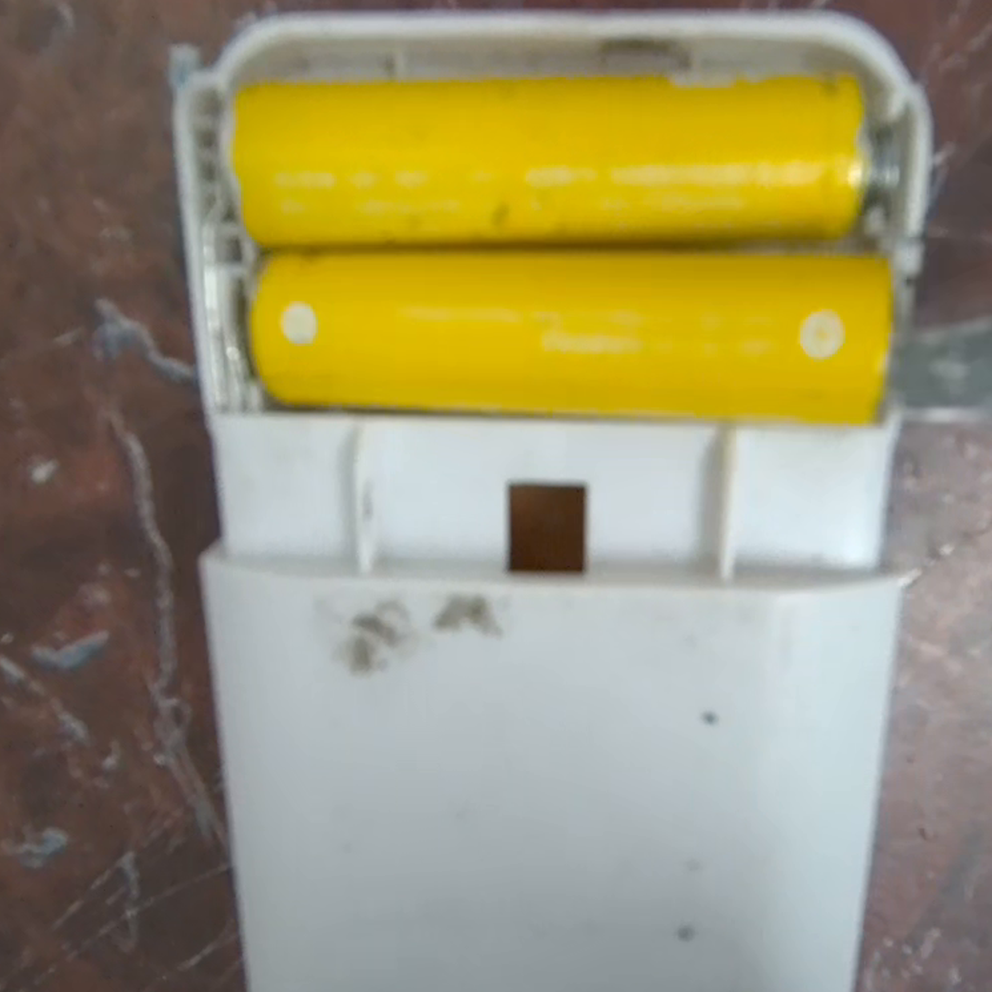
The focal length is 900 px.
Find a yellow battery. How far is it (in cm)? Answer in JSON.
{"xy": [437, 159], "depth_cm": 6.0}
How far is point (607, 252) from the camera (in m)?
0.063
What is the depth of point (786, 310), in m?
0.061
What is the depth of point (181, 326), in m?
0.077
